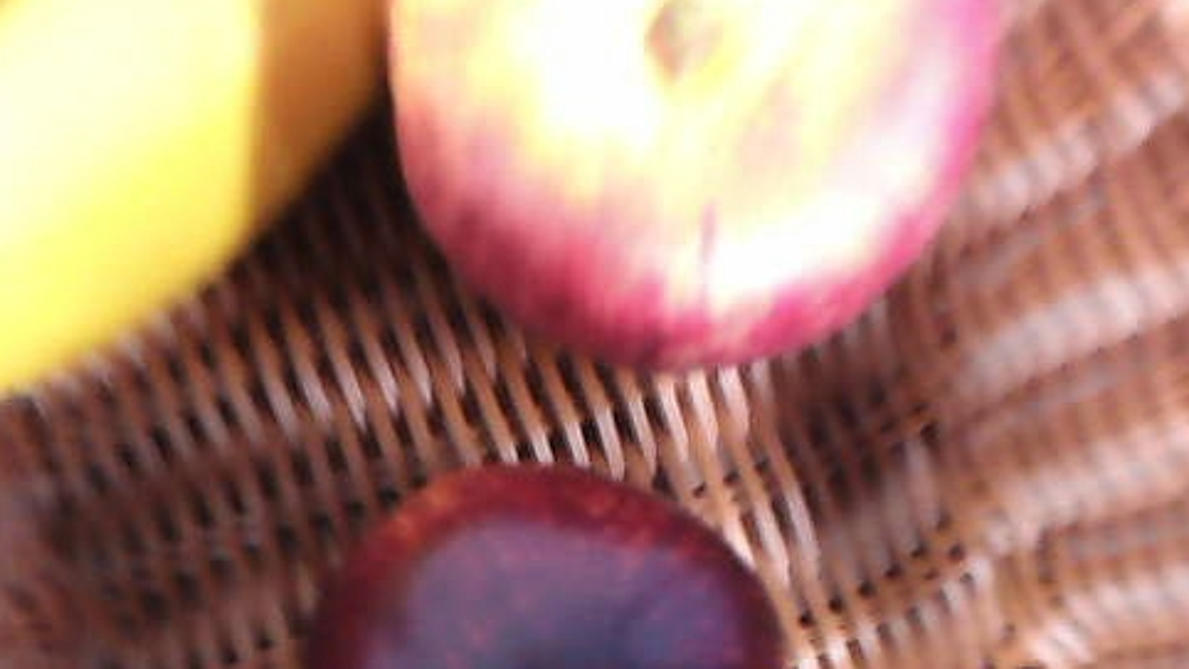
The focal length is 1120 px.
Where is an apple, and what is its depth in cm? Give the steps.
Pixel: (694, 109)
Opposite edges: (398, 128), (980, 128)
Size in the image = 980 - 398 = 582 px
Physical size: about 6.3 cm
Depth = focal length * physical size / size in the image = 1120 * 6.3 / 582 = 12.1 cm
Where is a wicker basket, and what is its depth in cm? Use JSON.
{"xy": [1044, 504], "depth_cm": 16.4}
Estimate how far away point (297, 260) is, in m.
0.177
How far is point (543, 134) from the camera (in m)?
0.116
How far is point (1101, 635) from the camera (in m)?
0.164
